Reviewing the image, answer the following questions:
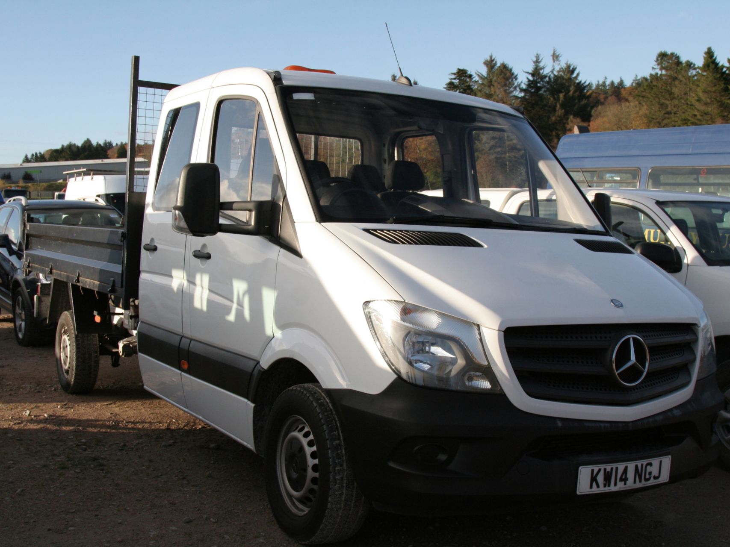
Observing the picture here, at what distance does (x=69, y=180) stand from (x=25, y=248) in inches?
897

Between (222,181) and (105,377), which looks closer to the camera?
(222,181)

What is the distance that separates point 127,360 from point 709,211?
6157mm

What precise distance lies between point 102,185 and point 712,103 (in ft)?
172

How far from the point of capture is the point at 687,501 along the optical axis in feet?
15.1

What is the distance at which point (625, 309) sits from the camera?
339cm

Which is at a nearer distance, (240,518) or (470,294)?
(470,294)

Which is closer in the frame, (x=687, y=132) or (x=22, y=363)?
(x=22, y=363)

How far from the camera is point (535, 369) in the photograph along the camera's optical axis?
10.3ft

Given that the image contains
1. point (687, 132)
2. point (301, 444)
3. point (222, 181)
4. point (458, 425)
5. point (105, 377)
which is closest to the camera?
point (458, 425)

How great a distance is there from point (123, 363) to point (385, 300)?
614cm

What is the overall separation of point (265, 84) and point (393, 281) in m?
1.55

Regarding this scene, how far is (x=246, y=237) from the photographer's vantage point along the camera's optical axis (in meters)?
4.11

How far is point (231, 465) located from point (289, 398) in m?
1.71

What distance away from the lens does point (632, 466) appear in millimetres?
3288

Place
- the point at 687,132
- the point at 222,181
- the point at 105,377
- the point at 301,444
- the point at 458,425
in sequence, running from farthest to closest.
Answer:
the point at 687,132 → the point at 105,377 → the point at 222,181 → the point at 301,444 → the point at 458,425

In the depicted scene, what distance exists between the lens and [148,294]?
17.0 feet

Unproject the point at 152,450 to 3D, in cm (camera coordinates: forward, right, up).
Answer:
(542, -144, -120)

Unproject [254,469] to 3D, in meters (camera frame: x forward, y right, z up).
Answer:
(5.01, -0.69, -1.23)

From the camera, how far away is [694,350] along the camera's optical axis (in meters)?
3.62

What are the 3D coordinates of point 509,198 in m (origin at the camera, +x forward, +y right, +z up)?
(4.69, 0.84, 0.43)

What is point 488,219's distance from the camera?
13.6 feet

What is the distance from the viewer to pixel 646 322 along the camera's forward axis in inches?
134
